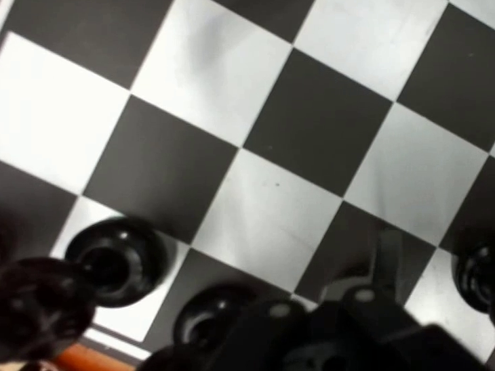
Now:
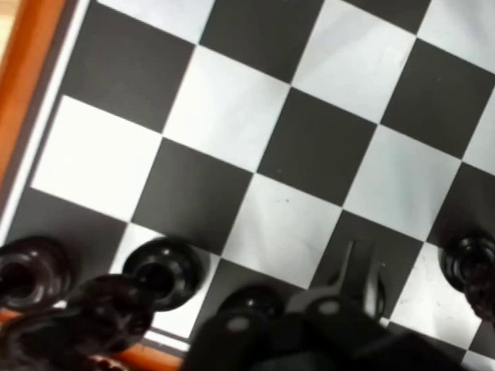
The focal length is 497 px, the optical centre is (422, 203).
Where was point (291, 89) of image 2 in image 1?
[293, 50]
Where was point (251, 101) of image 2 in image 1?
[242, 60]
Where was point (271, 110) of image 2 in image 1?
[266, 73]
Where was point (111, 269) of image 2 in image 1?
[52, 251]
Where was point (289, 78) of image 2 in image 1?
[292, 36]
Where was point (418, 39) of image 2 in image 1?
[450, 4]
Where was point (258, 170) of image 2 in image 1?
[244, 145]
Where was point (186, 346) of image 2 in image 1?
[139, 352]
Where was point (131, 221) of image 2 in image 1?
[83, 194]
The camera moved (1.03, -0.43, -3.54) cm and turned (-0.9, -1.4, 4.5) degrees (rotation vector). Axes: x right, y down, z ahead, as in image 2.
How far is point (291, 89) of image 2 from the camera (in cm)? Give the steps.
In image 1: (293, 50)
Lens distortion: small
Corrected for the turn = (293, 50) rotated by (0.9, 1.4, -4.5) degrees = (293, 53)
Shift in y = 53 - 89 = -36 px
Pixels from centre = 53 - 203 = -150 px
Depth = (focal length × move down - pixels from centre × move ahead) / shift = (497 × (-0.43) - (-150) × (-3.54)) / (-36) = (-213.71 - 531) / (-36) = -744.71 / (-36) = 20.7 cm
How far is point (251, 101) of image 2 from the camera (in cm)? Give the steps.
In image 1: (242, 60)
Lens distortion: small
Corrected for the turn = (242, 60) rotated by (0.9, 1.4, -4.5) degrees = (244, 67)
Shift in y = 67 - 101 = -34 px
Pixels from centre = 67 - 203 = -136 px
Depth = (focal length × move down - pixels from centre × move ahead) / shift = (497 × (-0.43) - (-136) × (-3.54)) / (-34) = (-213.71 - 481.44) / (-34) = -695.15 / (-34) = 20.4 cm
